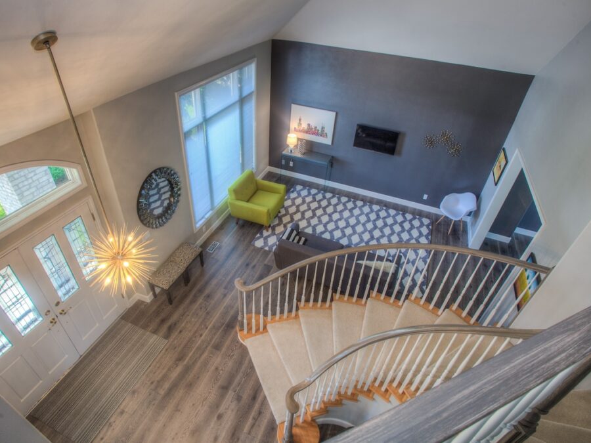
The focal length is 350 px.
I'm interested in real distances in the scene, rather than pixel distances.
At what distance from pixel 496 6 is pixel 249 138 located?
15.6 ft

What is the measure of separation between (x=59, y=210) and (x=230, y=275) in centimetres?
279

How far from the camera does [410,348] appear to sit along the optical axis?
345 centimetres

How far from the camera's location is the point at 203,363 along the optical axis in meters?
4.50

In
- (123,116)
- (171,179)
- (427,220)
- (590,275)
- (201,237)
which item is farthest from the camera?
(427,220)

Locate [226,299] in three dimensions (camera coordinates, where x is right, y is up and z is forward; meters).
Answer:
(-1.08, -1.22, 5.38)

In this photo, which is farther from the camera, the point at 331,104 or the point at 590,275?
the point at 331,104

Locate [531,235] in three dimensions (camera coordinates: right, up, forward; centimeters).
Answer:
(463, -28, 700)

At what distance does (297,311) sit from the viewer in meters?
4.58

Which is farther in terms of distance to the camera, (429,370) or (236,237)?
(236,237)

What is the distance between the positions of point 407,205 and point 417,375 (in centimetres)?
552

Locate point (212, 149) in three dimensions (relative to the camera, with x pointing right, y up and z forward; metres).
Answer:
(-1.50, 1.29, 6.16)

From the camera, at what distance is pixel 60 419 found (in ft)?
12.7

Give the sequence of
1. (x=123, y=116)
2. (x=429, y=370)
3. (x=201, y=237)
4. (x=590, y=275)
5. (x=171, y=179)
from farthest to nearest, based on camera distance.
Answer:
1. (x=201, y=237)
2. (x=171, y=179)
3. (x=123, y=116)
4. (x=429, y=370)
5. (x=590, y=275)

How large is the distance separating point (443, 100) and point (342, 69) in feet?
6.58

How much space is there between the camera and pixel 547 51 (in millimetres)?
5370

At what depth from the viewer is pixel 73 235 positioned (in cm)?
400

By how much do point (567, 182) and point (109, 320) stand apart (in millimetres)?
5901

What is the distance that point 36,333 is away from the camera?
3790mm

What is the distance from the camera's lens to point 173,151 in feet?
16.4

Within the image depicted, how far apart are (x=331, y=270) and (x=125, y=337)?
10.2 feet

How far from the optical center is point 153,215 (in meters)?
4.89

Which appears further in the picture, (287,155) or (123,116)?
(287,155)
